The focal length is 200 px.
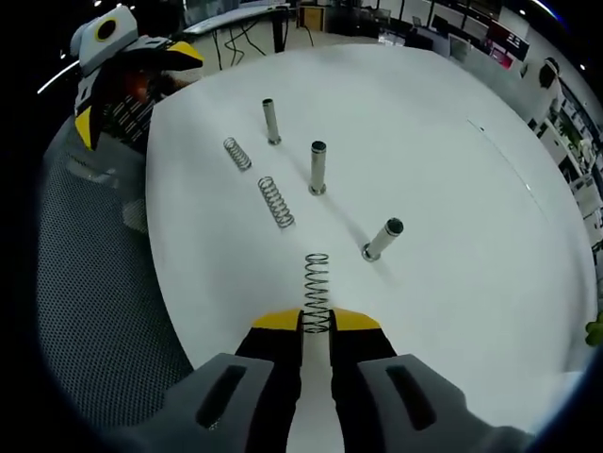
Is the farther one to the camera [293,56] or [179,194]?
[293,56]

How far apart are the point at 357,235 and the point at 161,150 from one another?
0.311 meters

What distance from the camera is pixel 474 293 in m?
0.144

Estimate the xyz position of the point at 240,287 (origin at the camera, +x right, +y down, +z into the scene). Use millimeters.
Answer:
(-57, 52, 156)

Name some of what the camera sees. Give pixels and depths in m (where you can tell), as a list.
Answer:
- nearby steel pin (382, 241): 0.132 m
- coiled wire spring (317, 281)
- white table (452, 142): 0.239 m

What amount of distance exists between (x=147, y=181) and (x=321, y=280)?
26.9cm

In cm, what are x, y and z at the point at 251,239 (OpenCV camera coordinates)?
(-5.2, 1.3, 17.4)

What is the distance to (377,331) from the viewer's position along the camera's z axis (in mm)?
78

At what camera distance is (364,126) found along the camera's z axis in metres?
0.240

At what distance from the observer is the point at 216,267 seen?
163 mm

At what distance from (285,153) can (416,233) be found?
6.53 inches

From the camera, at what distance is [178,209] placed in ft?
0.624

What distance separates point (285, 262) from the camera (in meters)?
0.165

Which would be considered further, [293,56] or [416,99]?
[293,56]

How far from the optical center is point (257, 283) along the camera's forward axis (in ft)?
0.517

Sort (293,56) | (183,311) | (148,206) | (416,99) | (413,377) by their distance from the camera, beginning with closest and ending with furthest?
(413,377) < (183,311) < (148,206) < (416,99) < (293,56)

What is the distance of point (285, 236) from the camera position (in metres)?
0.175

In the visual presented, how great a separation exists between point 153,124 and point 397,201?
0.463m
